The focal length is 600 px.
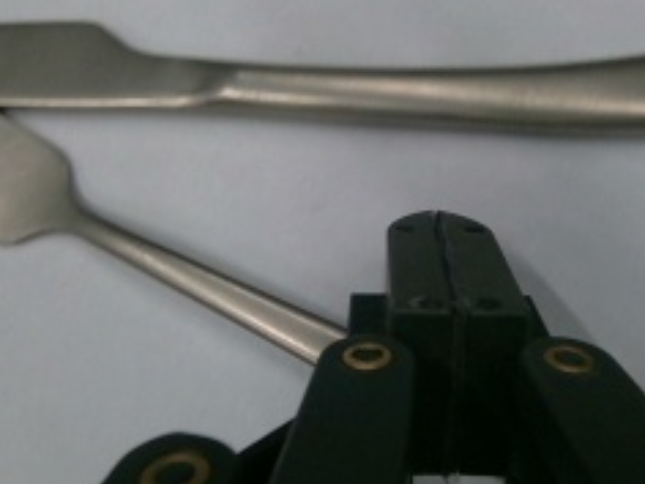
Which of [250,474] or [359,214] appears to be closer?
[250,474]

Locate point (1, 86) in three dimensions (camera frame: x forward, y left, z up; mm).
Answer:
(129, 67, 33)

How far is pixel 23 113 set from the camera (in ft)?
0.423

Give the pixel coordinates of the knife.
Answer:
[370, 86]

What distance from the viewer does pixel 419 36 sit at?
12.4cm

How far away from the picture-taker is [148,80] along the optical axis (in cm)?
12.5

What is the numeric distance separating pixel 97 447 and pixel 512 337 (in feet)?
0.254

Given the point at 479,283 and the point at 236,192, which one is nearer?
the point at 479,283

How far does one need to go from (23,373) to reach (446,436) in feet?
0.264

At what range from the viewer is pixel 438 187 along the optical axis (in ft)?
0.377

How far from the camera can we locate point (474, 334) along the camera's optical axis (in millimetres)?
74

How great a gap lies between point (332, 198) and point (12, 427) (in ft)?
0.235

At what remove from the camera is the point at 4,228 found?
0.122 meters

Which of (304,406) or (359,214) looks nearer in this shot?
(304,406)

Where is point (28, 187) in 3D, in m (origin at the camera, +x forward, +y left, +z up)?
(0.123, 0.058, 0.011)

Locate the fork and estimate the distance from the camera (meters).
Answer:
(1, 176), 0.125 meters

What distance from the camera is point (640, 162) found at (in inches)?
4.39

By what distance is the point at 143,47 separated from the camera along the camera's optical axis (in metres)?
0.131

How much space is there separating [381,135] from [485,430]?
63 millimetres
